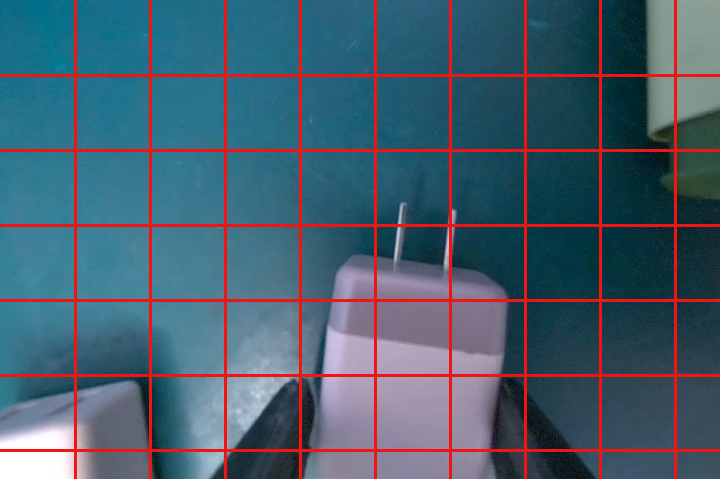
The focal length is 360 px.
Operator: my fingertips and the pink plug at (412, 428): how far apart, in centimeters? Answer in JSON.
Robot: {"answer_cm": 1.5}
